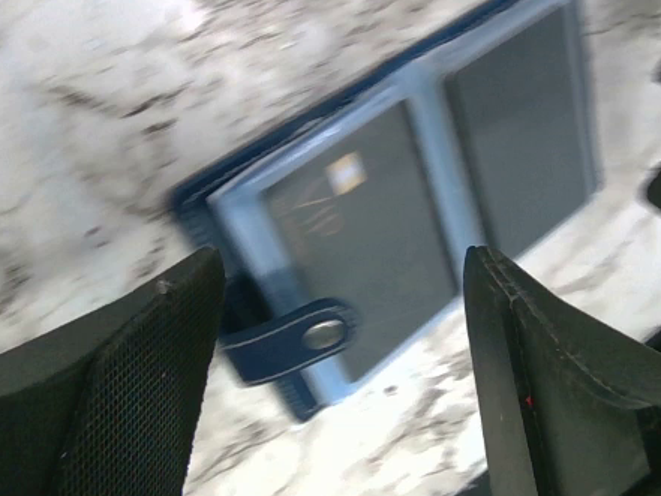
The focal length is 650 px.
Prompt: State the distance between the gripper fingertips and the navy card holder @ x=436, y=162. Report lengths in cm. No need to be exact.
Response: Estimated at 7 cm.

Prompt: The distance from the gripper fingertips to the dark grey card @ x=348, y=204 is what? Report lengths in cm. No need to be exact.
Response: 4 cm.

